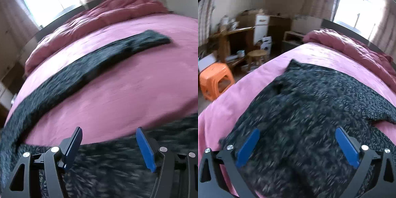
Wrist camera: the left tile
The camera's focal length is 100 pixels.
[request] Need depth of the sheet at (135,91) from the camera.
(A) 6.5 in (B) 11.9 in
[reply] (A)
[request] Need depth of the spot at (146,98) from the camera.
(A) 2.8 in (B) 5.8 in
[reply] (B)
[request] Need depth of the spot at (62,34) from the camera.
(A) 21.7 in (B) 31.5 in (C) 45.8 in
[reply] (B)
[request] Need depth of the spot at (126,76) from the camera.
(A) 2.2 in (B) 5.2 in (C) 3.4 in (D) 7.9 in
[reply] (D)
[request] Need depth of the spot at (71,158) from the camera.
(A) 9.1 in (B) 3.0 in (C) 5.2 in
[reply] (B)
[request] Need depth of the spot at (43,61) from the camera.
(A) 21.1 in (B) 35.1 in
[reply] (B)
